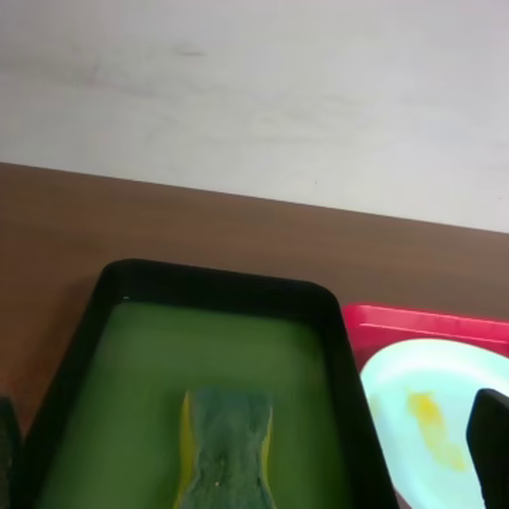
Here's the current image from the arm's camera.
I need the approach-axis distance from the fingertips to the red tray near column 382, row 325.
1: 273 mm
2: 132 mm
3: 566 mm
1: 273 mm
How far does the hand need to go straight ahead to be even with the sponge?
1: 80 mm
2: 202 mm
3: 127 mm
4: 50 mm
3: 127 mm
What forward advance puts the fingertips level with the pale plate near column 426, row 375?
1: 214 mm
2: 101 mm
3: 70 mm
4: 147 mm
1: 214 mm
how far is the pale plate near column 426, row 375 off the gripper centerline, left or right?
1: 142 mm right
2: 142 mm left
1: 142 mm right
Is the target, the red tray, left or right of where the fingers are?
1: left
2: right
2: right
